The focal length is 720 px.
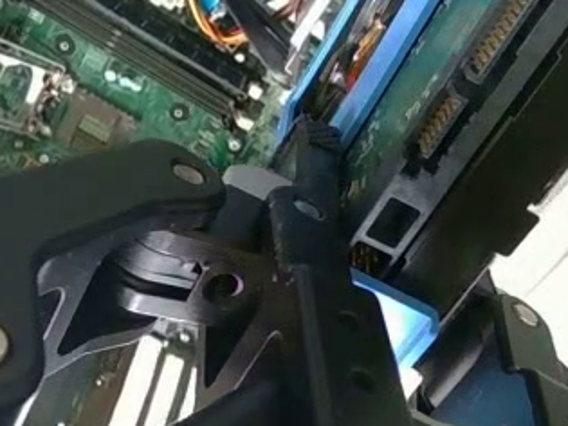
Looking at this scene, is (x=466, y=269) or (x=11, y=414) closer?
(x=11, y=414)

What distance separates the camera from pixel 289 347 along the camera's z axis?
0.086 meters

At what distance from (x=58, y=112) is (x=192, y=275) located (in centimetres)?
36.1

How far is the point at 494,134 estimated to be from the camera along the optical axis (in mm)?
114

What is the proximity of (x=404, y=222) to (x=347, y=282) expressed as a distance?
0.101ft

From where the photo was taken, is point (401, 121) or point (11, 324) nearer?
point (11, 324)

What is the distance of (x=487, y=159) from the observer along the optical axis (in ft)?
0.379

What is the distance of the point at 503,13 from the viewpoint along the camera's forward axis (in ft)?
0.355

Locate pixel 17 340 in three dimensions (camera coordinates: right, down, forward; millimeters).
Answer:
(-26, 12, 71)

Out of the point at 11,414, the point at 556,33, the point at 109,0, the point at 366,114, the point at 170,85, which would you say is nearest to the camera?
the point at 11,414

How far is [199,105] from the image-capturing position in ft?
1.412

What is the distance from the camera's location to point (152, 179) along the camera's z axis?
0.106 metres

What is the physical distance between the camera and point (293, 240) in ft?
0.354

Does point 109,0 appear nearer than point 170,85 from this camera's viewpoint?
Yes

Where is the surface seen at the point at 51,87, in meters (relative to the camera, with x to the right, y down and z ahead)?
(-0.137, -0.074, 0.435)

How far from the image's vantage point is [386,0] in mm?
157

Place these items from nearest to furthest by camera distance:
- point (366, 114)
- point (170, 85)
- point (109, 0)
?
1. point (366, 114)
2. point (109, 0)
3. point (170, 85)

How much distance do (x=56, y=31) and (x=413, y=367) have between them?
35.4 cm

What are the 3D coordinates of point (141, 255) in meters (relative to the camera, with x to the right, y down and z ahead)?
(-0.021, 0.006, 0.107)

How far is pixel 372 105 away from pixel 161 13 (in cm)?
28.6

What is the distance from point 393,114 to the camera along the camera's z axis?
0.420ft

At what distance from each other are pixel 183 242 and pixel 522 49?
59mm

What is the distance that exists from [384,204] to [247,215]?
0.023 m
